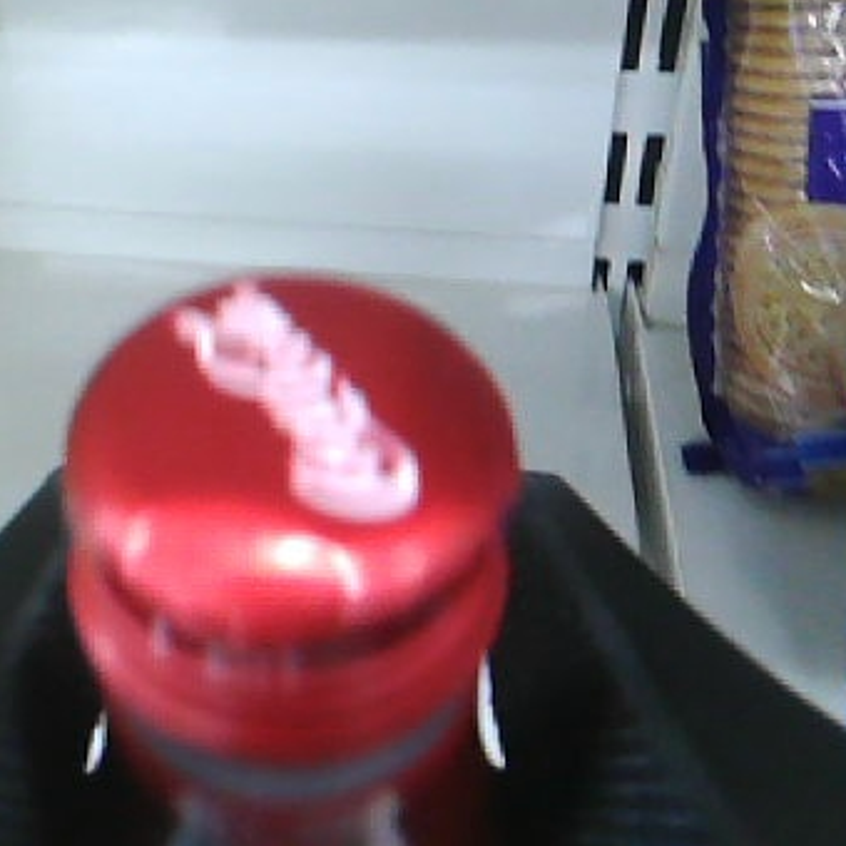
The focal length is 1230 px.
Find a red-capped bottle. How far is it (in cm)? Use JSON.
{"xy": [297, 476], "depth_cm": 7.4}
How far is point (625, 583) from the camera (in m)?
0.094
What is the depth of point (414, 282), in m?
0.443
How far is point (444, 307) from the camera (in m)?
0.431
